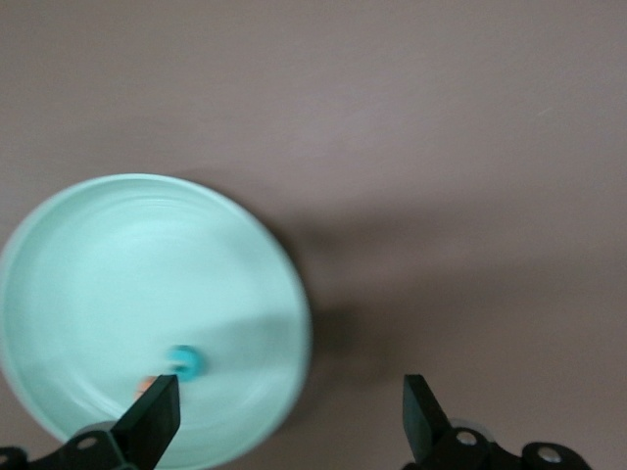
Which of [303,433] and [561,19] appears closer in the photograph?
[561,19]

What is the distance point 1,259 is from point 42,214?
6.6cm

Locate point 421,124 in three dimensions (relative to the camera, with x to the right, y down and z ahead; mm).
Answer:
(65, -71, 233)

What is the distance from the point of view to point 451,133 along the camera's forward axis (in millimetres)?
233

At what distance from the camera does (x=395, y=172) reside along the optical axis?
238 millimetres

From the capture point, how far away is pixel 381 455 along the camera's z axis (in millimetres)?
269

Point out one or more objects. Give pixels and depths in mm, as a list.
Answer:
- mint green plate [118,264]: 247 mm

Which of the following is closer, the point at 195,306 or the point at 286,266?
the point at 286,266

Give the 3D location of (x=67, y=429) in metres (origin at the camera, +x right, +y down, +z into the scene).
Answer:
(-0.165, 0.126, 0.249)

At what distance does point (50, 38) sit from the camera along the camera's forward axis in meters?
0.235

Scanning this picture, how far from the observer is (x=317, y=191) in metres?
0.242

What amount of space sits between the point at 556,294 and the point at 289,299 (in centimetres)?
17.4

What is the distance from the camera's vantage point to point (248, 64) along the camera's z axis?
23.2 cm

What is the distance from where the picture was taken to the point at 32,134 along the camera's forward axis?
244 millimetres

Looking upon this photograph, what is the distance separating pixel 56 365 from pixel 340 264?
201mm

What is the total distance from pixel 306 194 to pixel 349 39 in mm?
97

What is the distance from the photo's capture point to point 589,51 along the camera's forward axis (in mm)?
223
